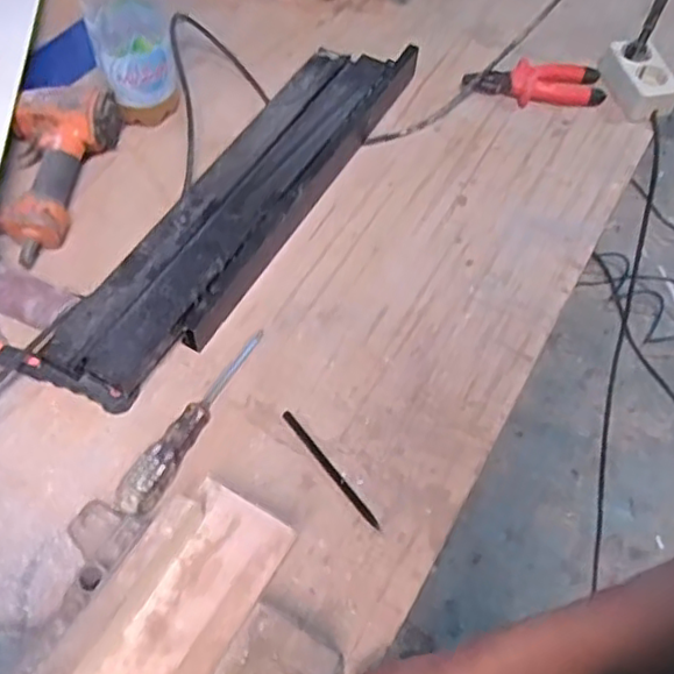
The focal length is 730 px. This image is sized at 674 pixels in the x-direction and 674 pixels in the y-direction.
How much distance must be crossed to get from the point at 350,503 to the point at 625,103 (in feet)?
2.027

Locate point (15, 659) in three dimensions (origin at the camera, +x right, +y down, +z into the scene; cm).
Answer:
(-22.1, 22.2, 49.5)

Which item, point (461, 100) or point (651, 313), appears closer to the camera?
point (461, 100)

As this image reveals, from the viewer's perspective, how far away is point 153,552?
48.1cm

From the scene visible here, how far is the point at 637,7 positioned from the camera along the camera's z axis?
107.4 centimetres

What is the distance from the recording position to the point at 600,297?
1.736 meters

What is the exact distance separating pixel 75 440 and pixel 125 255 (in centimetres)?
21.4

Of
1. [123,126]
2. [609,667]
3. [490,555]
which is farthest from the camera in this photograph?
[490,555]

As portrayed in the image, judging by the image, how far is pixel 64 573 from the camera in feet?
1.964

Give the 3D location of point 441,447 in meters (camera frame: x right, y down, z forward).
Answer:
(0.097, 0.102, 0.676)

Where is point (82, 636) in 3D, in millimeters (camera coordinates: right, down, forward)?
(-161, 189, 455)

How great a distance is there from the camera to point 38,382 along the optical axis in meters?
0.681

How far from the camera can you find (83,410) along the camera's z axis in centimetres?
67.4

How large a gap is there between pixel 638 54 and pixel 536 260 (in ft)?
1.093

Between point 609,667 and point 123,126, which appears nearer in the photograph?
point 609,667

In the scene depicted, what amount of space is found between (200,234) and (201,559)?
0.344 m

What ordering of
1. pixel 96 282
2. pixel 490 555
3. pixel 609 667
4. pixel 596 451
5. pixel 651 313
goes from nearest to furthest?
1. pixel 609 667
2. pixel 96 282
3. pixel 490 555
4. pixel 596 451
5. pixel 651 313

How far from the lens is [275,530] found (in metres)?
0.534

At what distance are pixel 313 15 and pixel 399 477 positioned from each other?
0.688 metres

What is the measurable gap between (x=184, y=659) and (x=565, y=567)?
107.4 cm

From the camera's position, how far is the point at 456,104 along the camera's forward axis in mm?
899

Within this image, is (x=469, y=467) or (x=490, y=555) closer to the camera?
(x=469, y=467)

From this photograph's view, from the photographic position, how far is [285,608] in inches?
23.56
